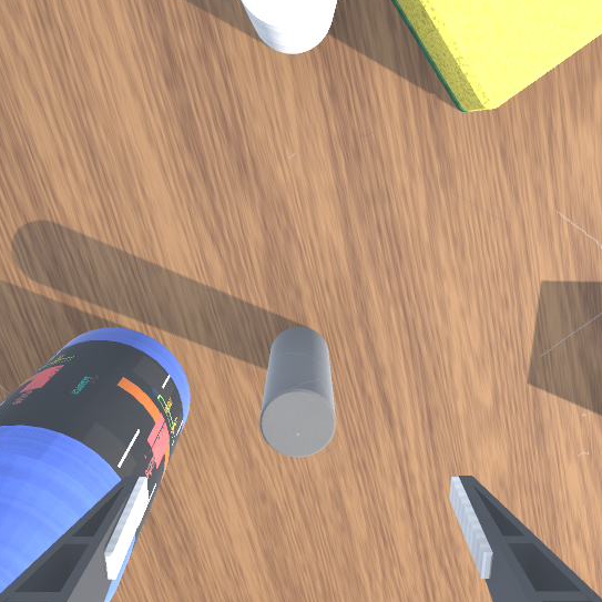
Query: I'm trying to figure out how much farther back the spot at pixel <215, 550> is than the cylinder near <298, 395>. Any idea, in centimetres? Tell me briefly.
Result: Estimated 8.7 centimetres.
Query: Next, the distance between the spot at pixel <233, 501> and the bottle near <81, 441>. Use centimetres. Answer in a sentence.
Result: The distance is about 11.4 centimetres.
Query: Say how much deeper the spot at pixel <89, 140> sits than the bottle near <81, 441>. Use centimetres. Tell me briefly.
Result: 5.6 centimetres more distance.
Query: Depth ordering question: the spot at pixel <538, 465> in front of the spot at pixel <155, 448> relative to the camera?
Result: No
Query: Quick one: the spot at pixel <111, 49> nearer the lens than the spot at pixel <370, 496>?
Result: Yes
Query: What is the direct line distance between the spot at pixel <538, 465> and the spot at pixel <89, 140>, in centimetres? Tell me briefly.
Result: Around 22.3 centimetres.
